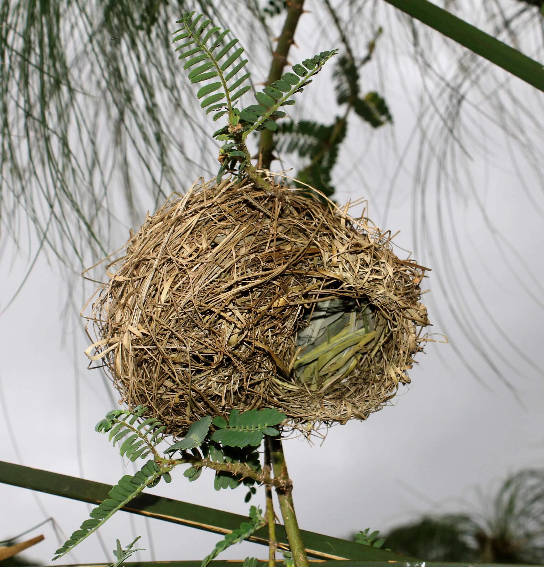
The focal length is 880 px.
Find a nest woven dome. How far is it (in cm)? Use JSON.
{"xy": [257, 311], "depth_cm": 38.7}
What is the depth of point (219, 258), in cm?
39.0
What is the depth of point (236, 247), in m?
0.393
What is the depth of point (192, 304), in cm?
38.5
